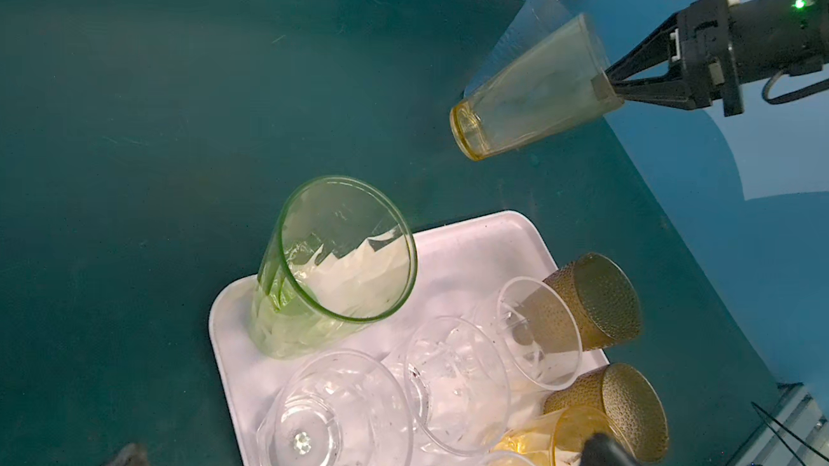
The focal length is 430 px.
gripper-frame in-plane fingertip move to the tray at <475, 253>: 119 mm right / 167 mm down
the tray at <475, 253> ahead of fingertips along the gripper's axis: 321 mm
